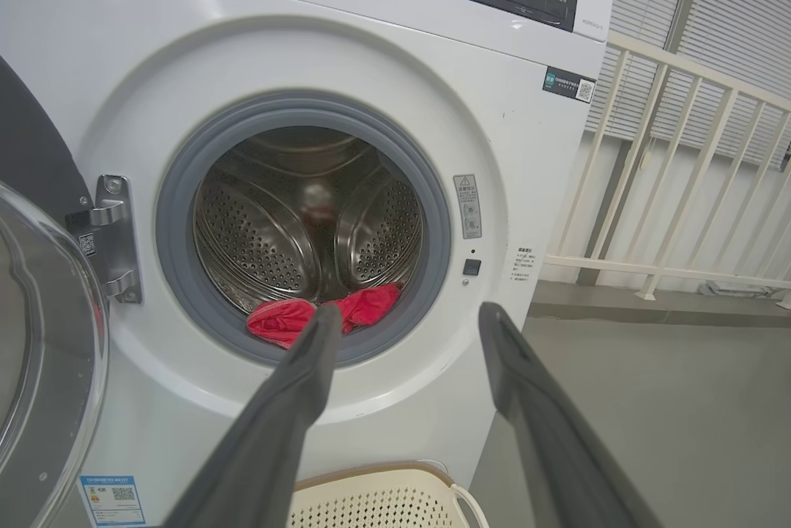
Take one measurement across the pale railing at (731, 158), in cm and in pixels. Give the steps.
Physical span ≈ 81.1 cm
Endpoints: (689, 277), (757, 87)
Span in the image = √((757 − 689)² + (277 − 87)²) = 202 px
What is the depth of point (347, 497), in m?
0.501
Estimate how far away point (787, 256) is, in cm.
168.0
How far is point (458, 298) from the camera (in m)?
0.477
